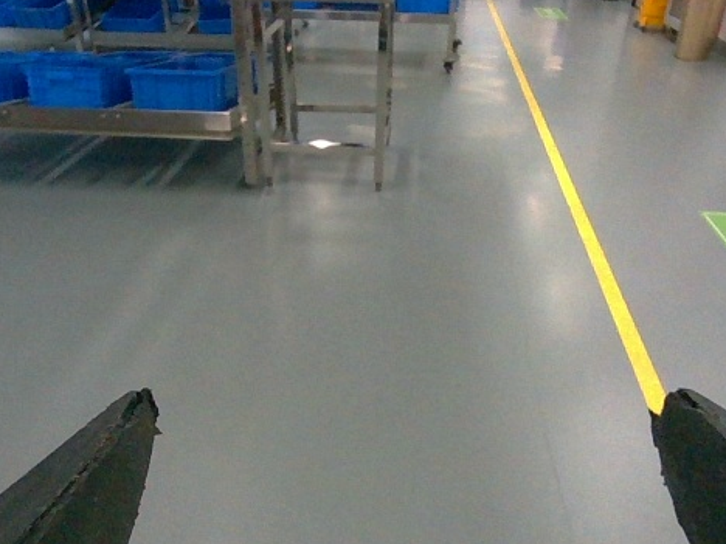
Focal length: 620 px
camera depth of the surface at (78, 454): 8.0 cm
viewer distance to the surface at (598, 254): 216.1 cm
less depth (the surface at (230, 124) vs the surface at (131, 506)): The surface at (131, 506)
camera proximity the surface at (610, 341) vs the surface at (72, 515): The surface at (72, 515)
estimated depth of the surface at (118, 408): 9.1 cm
measured distance the surface at (131, 506) to the surface at (230, 124): 235.9 cm
measured distance the surface at (78, 454) to the surface at (118, 408): 1.2 cm
